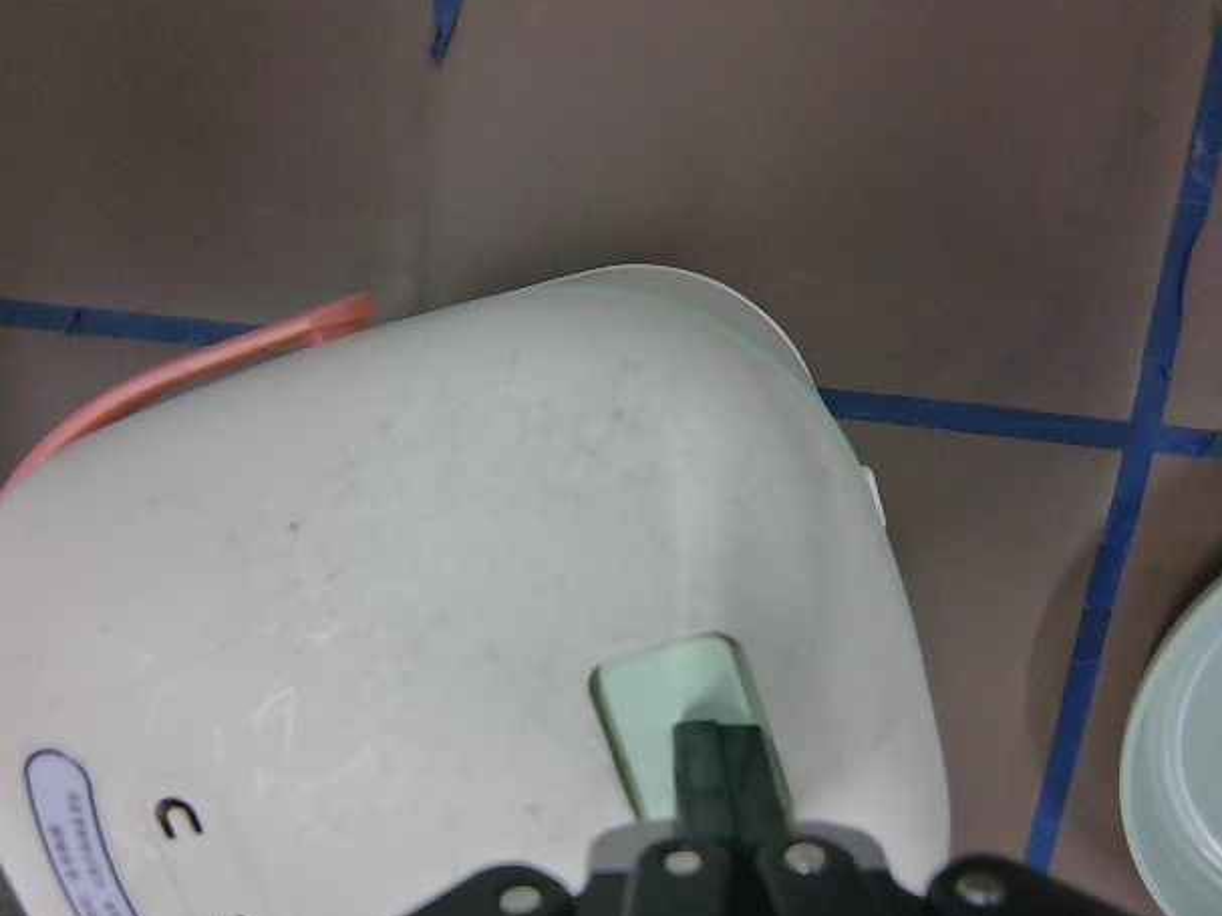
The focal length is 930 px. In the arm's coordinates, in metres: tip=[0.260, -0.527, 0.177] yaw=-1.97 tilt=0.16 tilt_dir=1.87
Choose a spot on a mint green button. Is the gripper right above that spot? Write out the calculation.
Mint green button: pixel (655, 713)
Spot straight below the gripper: (744, 512)
Offset right in the picture ≈ -0.011 m
Offset up in the picture ≈ 0.015 m, after correcting for the viewing angle (in raw pixels, the point is below the landing spot)
Picture right, in the arm's axes = (cos(yaw), sin(yaw)) = (cos(-1.97), sin(-1.97)) = (-0.389, -0.921)
Picture up, in the arm's axes = (-sin(yaw), cos(yaw)) = (0.921, -0.389)
Move = offset right × picture right + offset up × picture up = -0.011 × (-0.389, -0.921) + 0.015 × (0.921, -0.389) = (0.018, 0.004) m
Goal = tip + move = (0.260, -0.527) + (0.018, 0.004) = (0.278, -0.523) m
Distance to move = √(0.018² + 0.004²) = 0.018 m
Lined up (within 0.02 m)? 0.018 < 0.02, so yes
